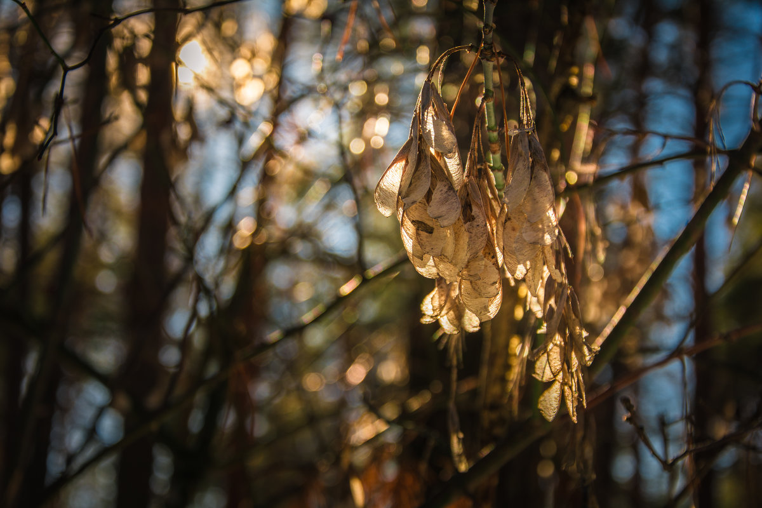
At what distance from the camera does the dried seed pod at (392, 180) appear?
12.5 inches
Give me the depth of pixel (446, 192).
12.2 inches
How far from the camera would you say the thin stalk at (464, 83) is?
13.3 inches
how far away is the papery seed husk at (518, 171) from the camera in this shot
12.5 inches
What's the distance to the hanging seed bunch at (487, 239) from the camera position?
13.3 inches
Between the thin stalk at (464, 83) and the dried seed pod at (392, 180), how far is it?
2.3 inches
